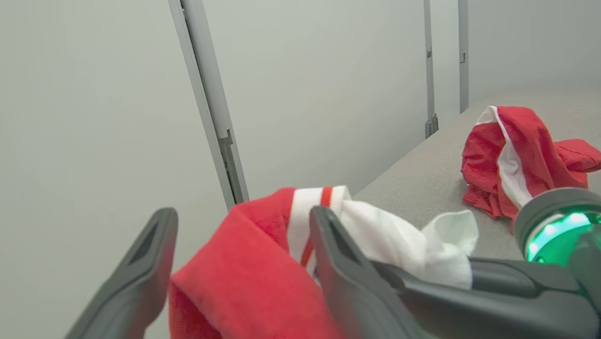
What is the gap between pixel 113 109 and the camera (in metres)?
0.559

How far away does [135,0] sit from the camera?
0.576 m

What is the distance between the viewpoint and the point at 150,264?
78 mm

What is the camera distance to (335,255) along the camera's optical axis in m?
0.084

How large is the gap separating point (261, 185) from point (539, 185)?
1.823 ft

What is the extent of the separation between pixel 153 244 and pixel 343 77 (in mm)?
1054

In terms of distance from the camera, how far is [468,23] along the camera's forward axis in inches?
54.71

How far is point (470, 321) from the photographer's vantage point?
0.102 metres

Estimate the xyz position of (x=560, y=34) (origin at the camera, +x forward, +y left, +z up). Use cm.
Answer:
(119.4, -81.4, 42.4)

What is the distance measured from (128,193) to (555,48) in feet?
4.450

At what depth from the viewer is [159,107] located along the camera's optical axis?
0.627 meters

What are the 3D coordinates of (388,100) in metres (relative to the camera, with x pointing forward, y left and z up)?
(1.314, -0.313, 0.246)

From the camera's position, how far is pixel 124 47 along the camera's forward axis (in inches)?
22.31

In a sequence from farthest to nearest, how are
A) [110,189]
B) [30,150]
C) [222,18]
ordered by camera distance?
1. [222,18]
2. [110,189]
3. [30,150]

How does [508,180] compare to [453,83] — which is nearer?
[508,180]

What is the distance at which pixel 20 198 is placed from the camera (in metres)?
0.456

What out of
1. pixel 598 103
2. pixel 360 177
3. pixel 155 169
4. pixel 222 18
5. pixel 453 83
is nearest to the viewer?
pixel 155 169

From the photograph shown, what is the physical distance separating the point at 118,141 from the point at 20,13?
227 millimetres

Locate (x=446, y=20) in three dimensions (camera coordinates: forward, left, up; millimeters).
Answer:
(1447, -562, 577)

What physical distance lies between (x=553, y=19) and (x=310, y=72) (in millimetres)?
829

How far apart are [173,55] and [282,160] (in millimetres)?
384

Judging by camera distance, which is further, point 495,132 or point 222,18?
point 222,18

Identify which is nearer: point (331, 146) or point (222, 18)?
point (222, 18)
